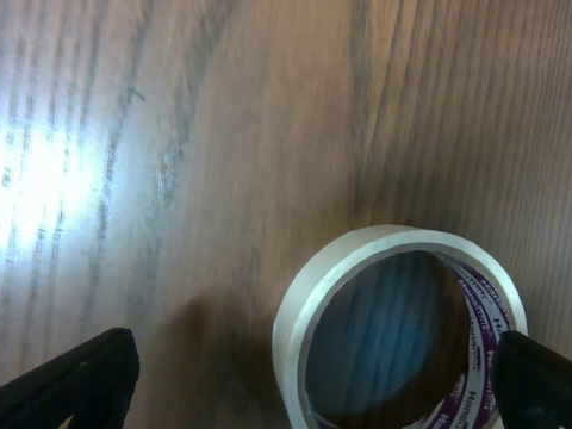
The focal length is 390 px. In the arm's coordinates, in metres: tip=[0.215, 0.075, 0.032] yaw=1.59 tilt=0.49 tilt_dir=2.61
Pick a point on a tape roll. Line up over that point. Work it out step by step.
Tape roll: at (373, 243)
Going straight down, the gripper lands at: (284, 317)
Offset right in the picture ≈ 0.028 m
Offset up in the picture ≈ 0.023 m
Picture right, in the arm's axes = (cos(yaw), sin(yaw)) = (cos(1.59), sin(1.59)) = (-0.019, 1.000)
Picture up, in the arm's axes = (-sin(yaw), cos(yaw)) = (-1.000, -0.019)
Move = offset right * picture right + offset up * picture up = 0.028 * (-0.019, 1.000) + 0.023 * (-1.000, -0.019) = (-0.024, 0.028) m
Target = tip + move = (0.215, 0.075) + (-0.024, 0.028) = (0.191, 0.103) m
Distance to move = sqrt((-0.024)^2 + 0.028^2) = 0.037 m
Lined up before moving (within 0.02 m)? 0.037 >= 0.02, so no
